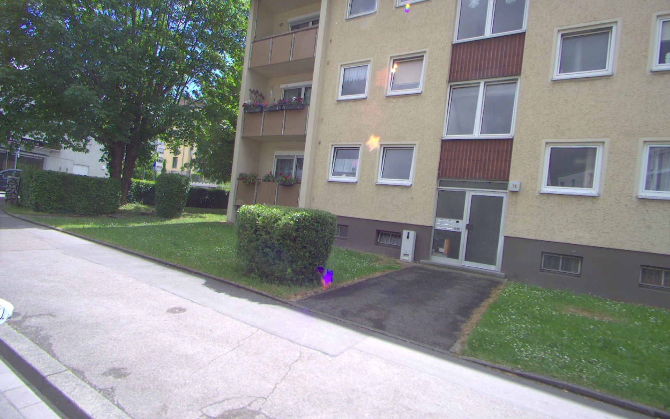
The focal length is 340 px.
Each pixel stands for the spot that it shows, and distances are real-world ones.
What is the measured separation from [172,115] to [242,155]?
310 cm

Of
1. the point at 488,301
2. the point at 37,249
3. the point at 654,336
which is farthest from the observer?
the point at 37,249

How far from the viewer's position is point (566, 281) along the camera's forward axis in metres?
8.35

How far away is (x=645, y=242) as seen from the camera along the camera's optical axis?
7.64 metres

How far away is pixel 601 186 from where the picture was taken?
26.6ft

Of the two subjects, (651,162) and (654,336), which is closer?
(654,336)

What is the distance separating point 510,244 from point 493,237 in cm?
51

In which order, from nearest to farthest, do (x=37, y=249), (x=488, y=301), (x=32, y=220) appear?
(x=488, y=301)
(x=37, y=249)
(x=32, y=220)

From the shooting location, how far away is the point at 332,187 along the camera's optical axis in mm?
12028

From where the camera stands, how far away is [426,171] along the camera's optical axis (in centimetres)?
1030

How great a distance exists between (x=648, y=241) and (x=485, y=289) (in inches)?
152

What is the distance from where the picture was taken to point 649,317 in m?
5.85

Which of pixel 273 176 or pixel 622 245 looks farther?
pixel 273 176

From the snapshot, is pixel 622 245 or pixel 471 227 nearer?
pixel 622 245

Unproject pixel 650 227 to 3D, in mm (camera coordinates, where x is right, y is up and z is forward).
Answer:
(6935, -188, 7607)

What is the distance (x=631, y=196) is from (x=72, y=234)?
13.4 metres

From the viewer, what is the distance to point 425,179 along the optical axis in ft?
33.7

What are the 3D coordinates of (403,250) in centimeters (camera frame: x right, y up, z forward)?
(201, -90, 1028)

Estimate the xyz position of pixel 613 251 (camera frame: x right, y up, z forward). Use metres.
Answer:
(6.38, -0.72, 7.92)

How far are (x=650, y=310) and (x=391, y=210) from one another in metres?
6.37

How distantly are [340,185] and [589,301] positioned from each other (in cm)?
752

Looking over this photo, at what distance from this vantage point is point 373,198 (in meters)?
11.2

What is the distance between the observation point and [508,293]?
6834 mm
